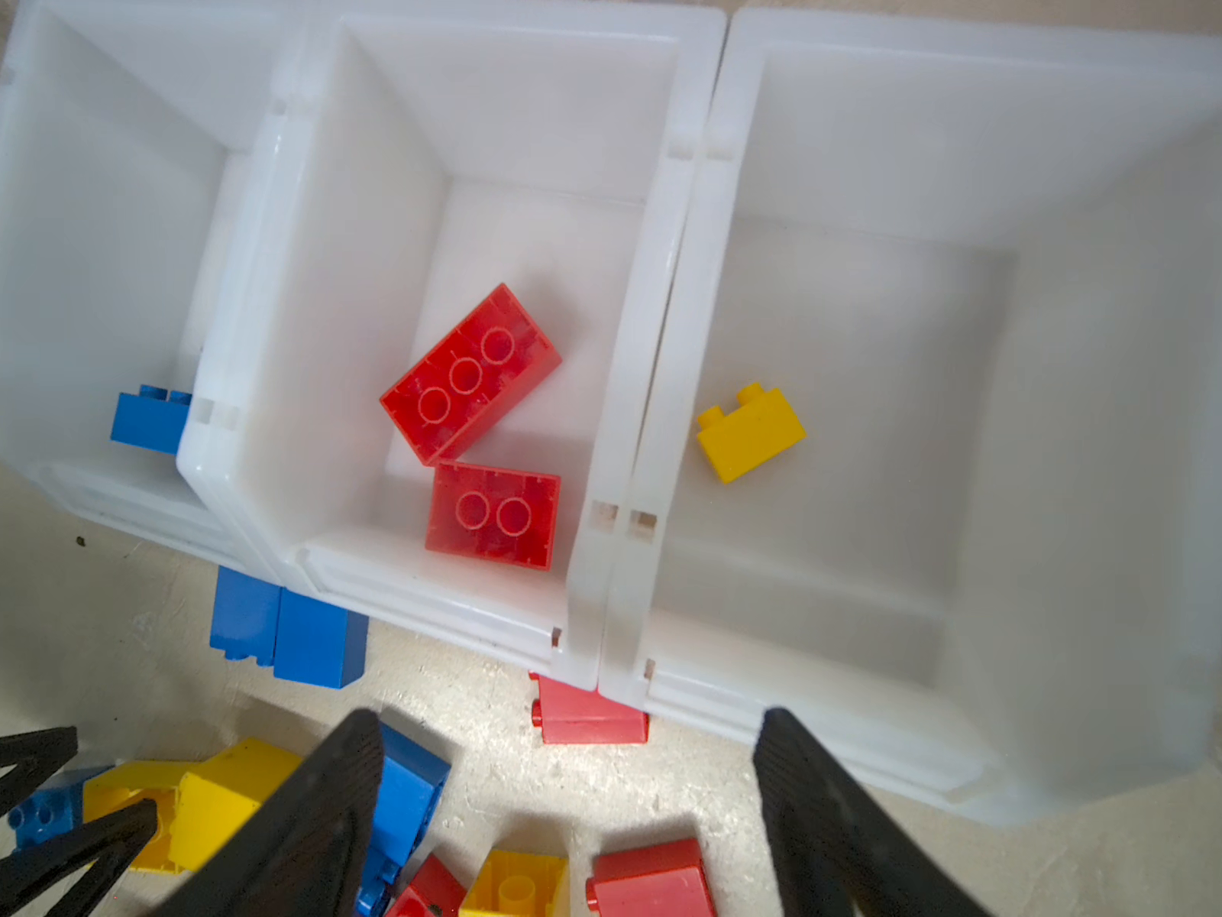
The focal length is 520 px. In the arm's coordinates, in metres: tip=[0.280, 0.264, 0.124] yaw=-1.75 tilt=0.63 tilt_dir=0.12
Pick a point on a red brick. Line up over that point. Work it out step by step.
Red brick: at (589, 719)
Spot straight below the gripper: (623, 627)
Offset right in the image ≈ -0.012 m
Offset up in the image ≈ -0.029 m
Image right, in the arm's axes = (cos(yaw), sin(yaw)) = (cos(-1.75), sin(-1.75)) = (-0.178, -0.984)
Image up, in the arm's axes = (-sin(yaw), cos(yaw)) = (0.984, -0.178)
Move = offset right × image right + offset up × image up = -0.012 × (-0.178, -0.984) + (-0.029) × (0.984, -0.178) = (-0.026, 0.017) m
New position = tip + move = (0.280, 0.264) + (-0.026, 0.017) = (0.254, 0.281) m
Distance to move = √((-0.026)² + 0.017²) = 0.031 m
Lined up before the move (within 0.02 m)? 0.031 ≥ 0.02, so no
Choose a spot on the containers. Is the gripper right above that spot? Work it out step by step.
Containers: at (696, 241)
Spot straight below the gripper: (623, 627)
Offset right in the image ≈ 0.027 m
Offset up in the image ≈ 0.101 m
Image right, in the arm's axes = (cos(yaw), sin(yaw)) = (cos(-1.75), sin(-1.75)) = (-0.178, -0.984)
Image up, in the arm's axes = (-sin(yaw), cos(yaw)) = (0.984, -0.178)
Move = offset right × image right + offset up × image up = 0.027 × (-0.178, -0.984) + 0.101 × (0.984, -0.178) = (0.095, -0.045) m
New position = tip + move = (0.280, 0.264) + (0.095, -0.045) = (0.375, 0.219) m
Distance to move = √(0.095² + (-0.045)²) = 0.105 m
Lined up (within 0.02 m)? 0.105 ≥ 0.02, so no
